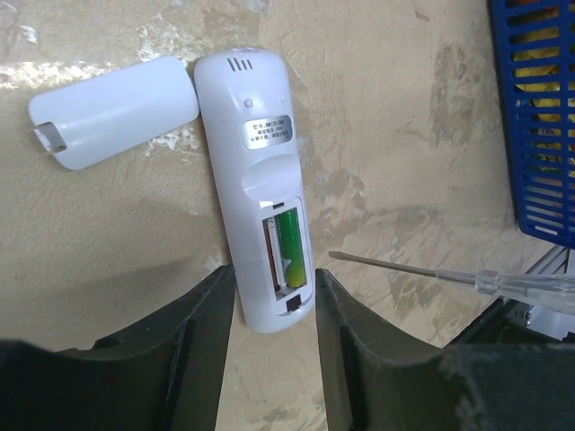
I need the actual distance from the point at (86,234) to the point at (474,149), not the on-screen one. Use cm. Around 32.5 centimeters, point to point.
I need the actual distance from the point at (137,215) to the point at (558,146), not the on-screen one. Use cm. Around 37.6 centimeters, point to point.
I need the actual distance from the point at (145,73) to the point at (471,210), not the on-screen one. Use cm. Around 32.2 centimeters, point to point.
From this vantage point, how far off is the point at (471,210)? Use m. It's roughly 0.349 meters from the lens.
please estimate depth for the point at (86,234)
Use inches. 5.4 inches or so.
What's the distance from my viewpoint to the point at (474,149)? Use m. It's about 0.329 meters away.
